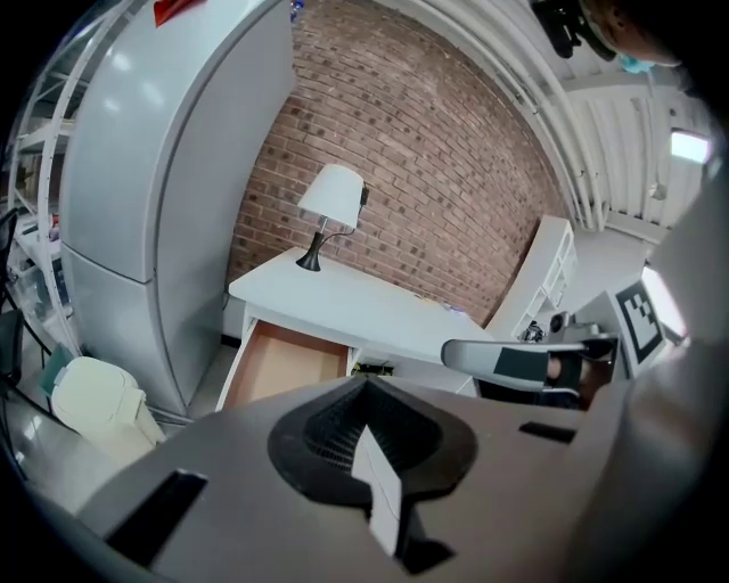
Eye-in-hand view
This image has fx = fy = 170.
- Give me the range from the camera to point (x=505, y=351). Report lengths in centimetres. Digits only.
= 9.7
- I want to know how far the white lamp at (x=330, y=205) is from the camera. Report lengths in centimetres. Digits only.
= 48.6
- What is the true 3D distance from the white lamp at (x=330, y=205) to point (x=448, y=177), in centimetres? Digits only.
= 85.8
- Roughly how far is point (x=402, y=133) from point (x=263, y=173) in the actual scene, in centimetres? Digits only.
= 75.9
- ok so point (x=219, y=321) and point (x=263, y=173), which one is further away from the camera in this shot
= point (x=219, y=321)
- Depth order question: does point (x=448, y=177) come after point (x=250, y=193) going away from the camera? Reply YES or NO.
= YES
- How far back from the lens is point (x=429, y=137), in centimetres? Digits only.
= 76.3
